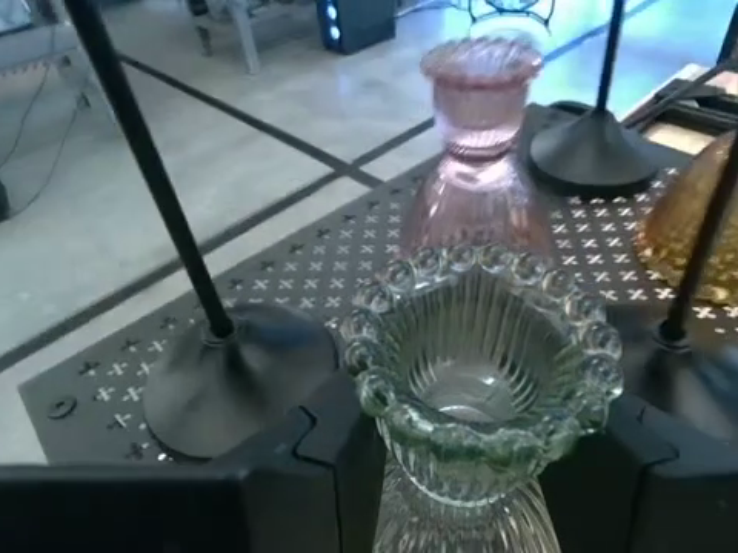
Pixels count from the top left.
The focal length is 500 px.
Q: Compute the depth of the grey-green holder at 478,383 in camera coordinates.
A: 3.7 inches
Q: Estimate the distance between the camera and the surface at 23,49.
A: 100.9 inches
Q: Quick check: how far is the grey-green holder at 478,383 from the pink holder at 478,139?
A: 4.1 inches
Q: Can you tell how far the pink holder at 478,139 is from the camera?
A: 6.7 inches
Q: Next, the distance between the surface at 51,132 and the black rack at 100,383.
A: 129.1 inches
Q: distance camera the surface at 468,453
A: 2.6 inches
